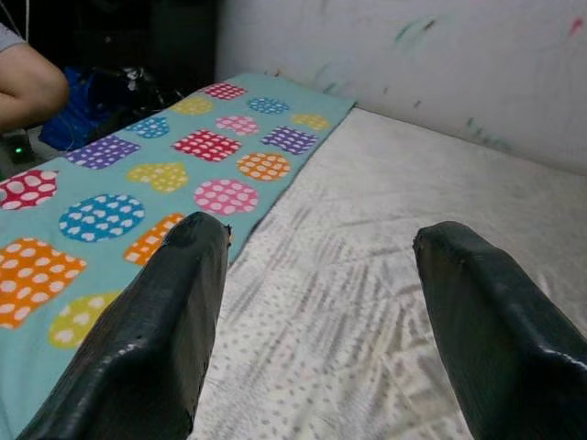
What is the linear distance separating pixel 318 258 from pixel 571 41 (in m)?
0.996

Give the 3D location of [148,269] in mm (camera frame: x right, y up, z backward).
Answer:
(-27, -10, -70)

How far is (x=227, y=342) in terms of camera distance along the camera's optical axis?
50.0cm

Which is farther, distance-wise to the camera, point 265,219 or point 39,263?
point 265,219

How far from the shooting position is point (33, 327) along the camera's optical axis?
471mm

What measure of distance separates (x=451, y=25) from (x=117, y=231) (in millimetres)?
1099

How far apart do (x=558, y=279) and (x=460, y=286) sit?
821mm

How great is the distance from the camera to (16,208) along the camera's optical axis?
2.095 feet

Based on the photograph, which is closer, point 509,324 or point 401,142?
point 509,324

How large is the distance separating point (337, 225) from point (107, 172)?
0.475m

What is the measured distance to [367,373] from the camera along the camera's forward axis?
1.625 feet

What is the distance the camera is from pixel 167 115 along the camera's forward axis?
0.998m

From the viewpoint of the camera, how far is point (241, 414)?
430 millimetres

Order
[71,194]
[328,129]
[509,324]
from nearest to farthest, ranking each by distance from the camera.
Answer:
[509,324] → [71,194] → [328,129]

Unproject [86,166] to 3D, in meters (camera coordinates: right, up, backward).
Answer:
(-0.423, 0.106, -0.765)

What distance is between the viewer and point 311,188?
83.9 centimetres

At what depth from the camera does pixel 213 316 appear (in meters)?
0.089

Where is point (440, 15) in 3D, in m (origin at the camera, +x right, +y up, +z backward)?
(0.442, 0.610, -1.123)

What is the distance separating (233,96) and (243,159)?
1.251 feet

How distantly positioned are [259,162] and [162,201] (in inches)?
10.18

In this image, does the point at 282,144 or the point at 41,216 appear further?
the point at 282,144

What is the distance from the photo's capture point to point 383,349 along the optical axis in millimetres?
529

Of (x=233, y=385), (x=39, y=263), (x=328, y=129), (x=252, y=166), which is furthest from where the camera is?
(x=328, y=129)
